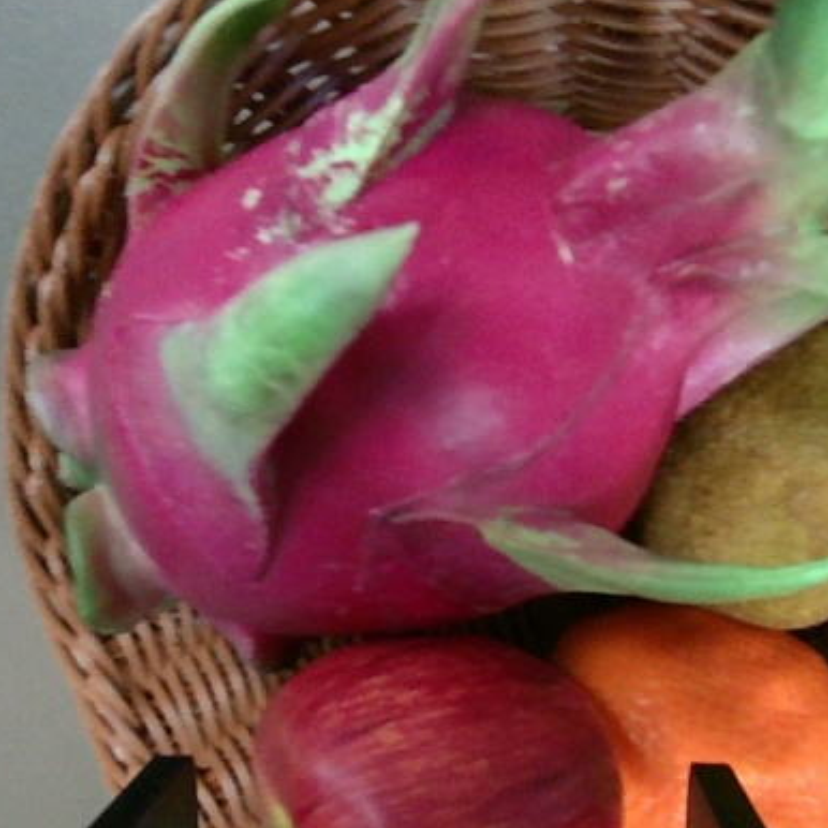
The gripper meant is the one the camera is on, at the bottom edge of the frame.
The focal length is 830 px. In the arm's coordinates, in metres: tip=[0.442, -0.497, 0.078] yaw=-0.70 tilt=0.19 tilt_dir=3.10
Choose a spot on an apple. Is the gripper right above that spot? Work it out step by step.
Apple: at (436, 820)
Spot straight below the gripper: (443, 810)
Offset right in the picture ~ 0.007 m
Offset up in the picture ~ 0.021 m
Picture right, in the arm's axes = (cos(yaw), sin(yaw)) = (cos(-0.70), sin(-0.70)) = (0.765, -0.644)
Picture up, in the arm's axes = (-sin(yaw), cos(yaw)) = (0.644, 0.765)
Move = offset right * picture right + offset up * picture up = 0.007 * (0.765, -0.644) + 0.021 * (0.644, 0.765) = (0.019, 0.012) m
Target = tip + move = (0.442, -0.497) + (0.019, 0.012) = (0.461, -0.485) m
Length of the move = sqrt(0.019**2 + 0.012**2) = 0.022 m
Lined up (within 0.02 m)? 0.022 >= 0.02, so no
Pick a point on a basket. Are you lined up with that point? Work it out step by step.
Basket: at (37, 483)
Spot straight below the gripper: (443, 810)
Offset right in the picture ~ -0.095 m
Offset up in the picture ~ 0.061 m
Picture right, in the arm's axes = (cos(yaw), sin(yaw)) = (cos(-0.70), sin(-0.70)) = (0.765, -0.644)
Picture up, in the arm's axes = (-sin(yaw), cos(yaw)) = (0.644, 0.765)
Move = offset right * picture right + offset up * picture up = -0.095 * (0.765, -0.644) + 0.061 * (0.644, 0.765) = (-0.033, 0.108) m
Target = tip + move = (0.442, -0.497) + (-0.033, 0.108) = (0.409, -0.389) m
Length of the move = sqrt((-0.033)**2 + 0.108**2) = 0.113 m
Lined up (within 0.02 m)? 0.113 >= 0.02, so no
